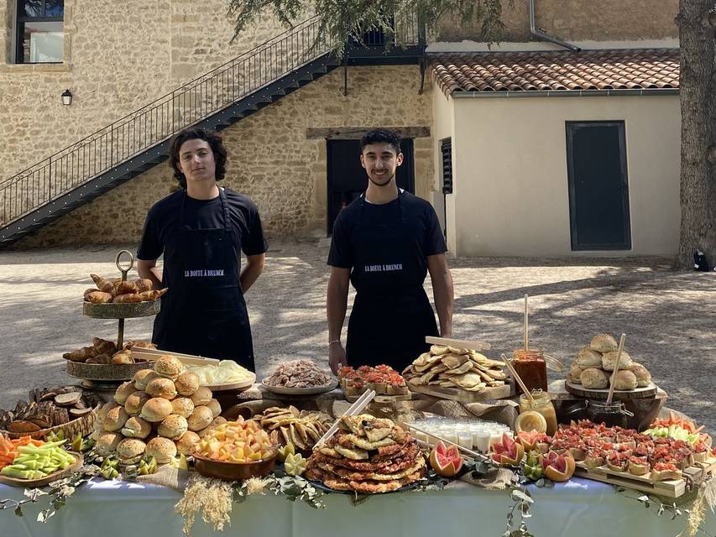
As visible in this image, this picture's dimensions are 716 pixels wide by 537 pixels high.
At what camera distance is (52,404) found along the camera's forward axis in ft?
7.47

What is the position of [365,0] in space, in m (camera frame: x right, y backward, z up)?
(0.11, -9.81, 3.98)

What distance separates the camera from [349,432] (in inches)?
79.0

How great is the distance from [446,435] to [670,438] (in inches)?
27.6

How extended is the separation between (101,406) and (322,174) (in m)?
13.8

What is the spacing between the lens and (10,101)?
52.6ft

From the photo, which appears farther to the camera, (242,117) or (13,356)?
(242,117)

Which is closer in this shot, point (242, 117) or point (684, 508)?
point (684, 508)

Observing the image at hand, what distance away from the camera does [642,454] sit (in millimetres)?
1950

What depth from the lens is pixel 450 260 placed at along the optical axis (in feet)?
40.3

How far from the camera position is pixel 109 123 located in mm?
15940

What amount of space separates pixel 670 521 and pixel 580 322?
561 centimetres

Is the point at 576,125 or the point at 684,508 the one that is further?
the point at 576,125

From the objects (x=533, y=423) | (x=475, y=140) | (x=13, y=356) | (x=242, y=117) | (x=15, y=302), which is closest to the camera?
(x=533, y=423)

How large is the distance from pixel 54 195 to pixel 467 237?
33.0 ft

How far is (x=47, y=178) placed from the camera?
15997 mm

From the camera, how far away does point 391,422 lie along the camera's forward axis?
81.6 inches

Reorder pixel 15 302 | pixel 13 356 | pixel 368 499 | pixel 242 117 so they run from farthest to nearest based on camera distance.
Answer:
pixel 242 117 → pixel 15 302 → pixel 13 356 → pixel 368 499

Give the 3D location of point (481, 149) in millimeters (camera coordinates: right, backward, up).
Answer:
(2381, -12833, 2294)

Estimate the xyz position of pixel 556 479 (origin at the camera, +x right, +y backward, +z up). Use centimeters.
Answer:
(58, -194, -62)

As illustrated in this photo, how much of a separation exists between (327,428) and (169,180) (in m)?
14.6

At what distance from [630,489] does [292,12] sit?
9.04 meters

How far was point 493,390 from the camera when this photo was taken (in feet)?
7.93
